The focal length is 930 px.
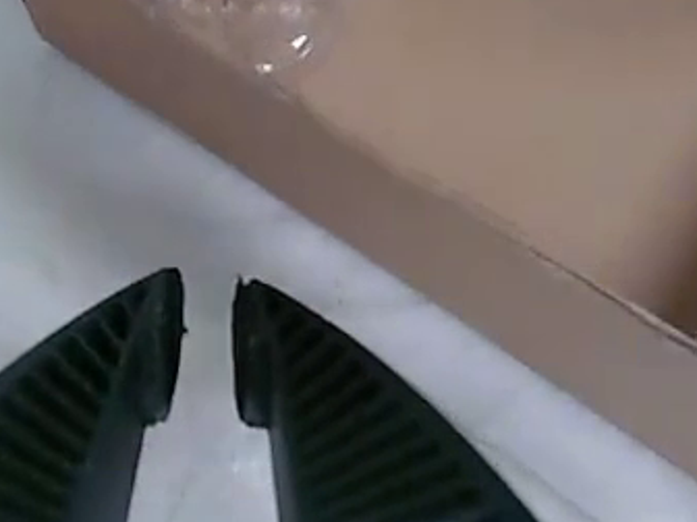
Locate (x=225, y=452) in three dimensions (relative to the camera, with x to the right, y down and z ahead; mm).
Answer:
(-25, 38, 186)

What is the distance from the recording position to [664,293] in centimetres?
21.5

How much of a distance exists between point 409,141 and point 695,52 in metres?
0.07

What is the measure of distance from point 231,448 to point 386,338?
1.60 inches

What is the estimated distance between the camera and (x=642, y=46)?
23.1cm

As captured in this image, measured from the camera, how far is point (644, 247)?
217 mm

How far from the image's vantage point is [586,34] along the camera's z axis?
0.754 ft

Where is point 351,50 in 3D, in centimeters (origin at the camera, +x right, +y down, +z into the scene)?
(0.1, -5.0, 22.1)

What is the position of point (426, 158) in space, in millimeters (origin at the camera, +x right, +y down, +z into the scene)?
(18, -24, 217)

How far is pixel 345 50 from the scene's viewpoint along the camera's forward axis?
0.22 meters

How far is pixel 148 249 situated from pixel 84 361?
3.41 inches

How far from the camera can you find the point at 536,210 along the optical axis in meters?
0.22

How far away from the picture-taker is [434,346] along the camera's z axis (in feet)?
0.67

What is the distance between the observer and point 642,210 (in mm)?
220

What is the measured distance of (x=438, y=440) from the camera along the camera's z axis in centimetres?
10.7
